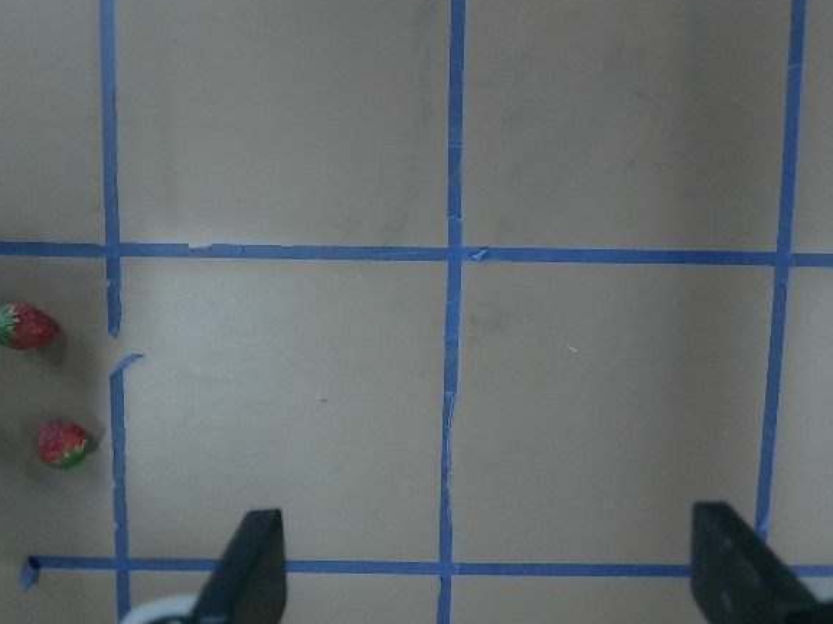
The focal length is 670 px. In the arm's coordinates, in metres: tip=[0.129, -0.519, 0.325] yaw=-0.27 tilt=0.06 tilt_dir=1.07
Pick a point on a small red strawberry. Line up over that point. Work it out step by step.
Small red strawberry: pixel (22, 327)
Where the gripper would land: (448, 340)
Gap right in the picture: about -0.292 m
Gap up in the picture: about 0.019 m
Picture right, in the arm's axes = (cos(yaw), sin(yaw)) = (cos(-0.27), sin(-0.27)) = (0.964, -0.267)
Picture up, in the arm's axes = (-sin(yaw), cos(yaw)) = (0.267, 0.964)
Move = gap right * picture right + gap up * picture up = -0.292 * (0.964, -0.267) + 0.019 * (0.267, 0.964) = (-0.276, 0.096) m
Goal = tip + move = (0.129, -0.519) + (-0.276, 0.096) = (-0.147, -0.423) m
Length of the move = sqrt((-0.276)^2 + 0.096^2) = 0.292 m
Already lined up (within 0.02 m)? 0.292 >= 0.02, so no
